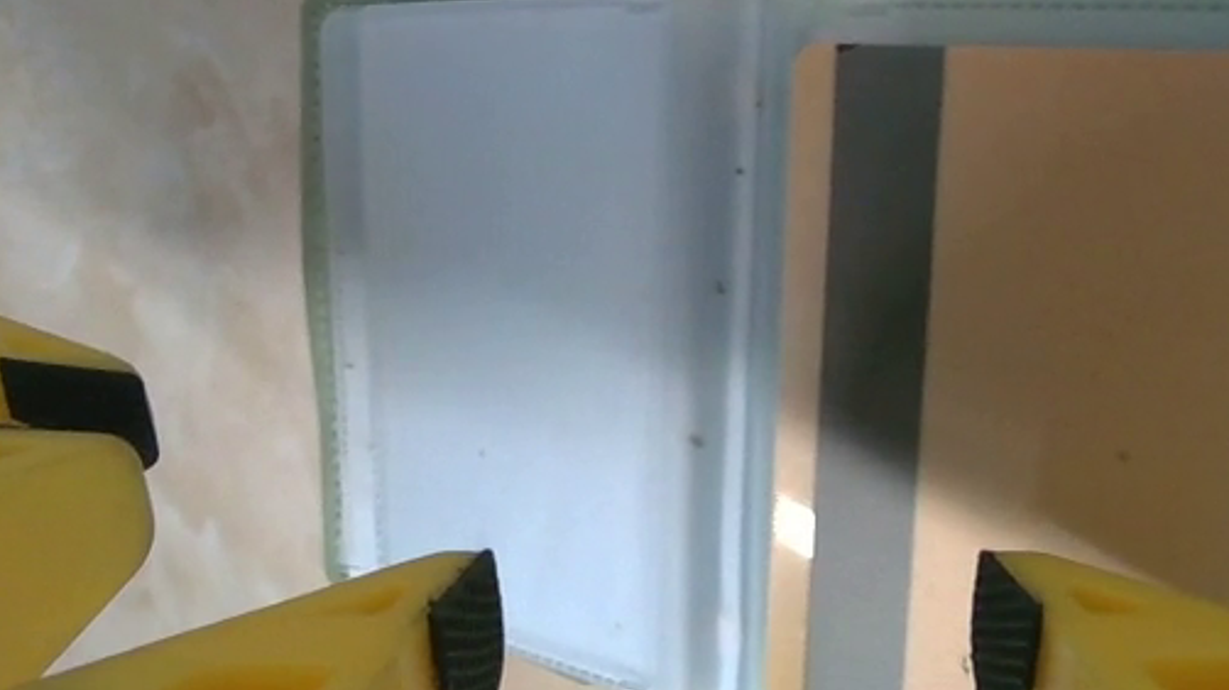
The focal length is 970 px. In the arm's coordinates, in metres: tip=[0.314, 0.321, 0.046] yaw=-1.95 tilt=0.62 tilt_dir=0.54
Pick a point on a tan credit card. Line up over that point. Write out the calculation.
Tan credit card: at (1044, 243)
Going straight down, the gripper lands at: (851, 505)
Gap right in the picture ≈ 0.023 m
Gap up in the picture ≈ 0.033 m
Picture right, in the arm's axes = (cos(yaw), sin(yaw)) = (cos(-1.95), sin(-1.95)) = (-0.370, -0.929)
Picture up, in the arm's axes = (-sin(yaw), cos(yaw)) = (0.929, -0.370)
Move = gap right · picture right + gap up · picture up = 0.023 · (-0.370, -0.929) + 0.033 · (0.929, -0.370) = (0.022, -0.034) m
Goal = tip + move = (0.314, 0.321) + (0.022, -0.034) = (0.336, 0.287) m
Length of the move = √(0.022² + (-0.034)²) = 0.040 m
Lined up before the move (within 0.02 m)? 0.040 ≥ 0.02, so no
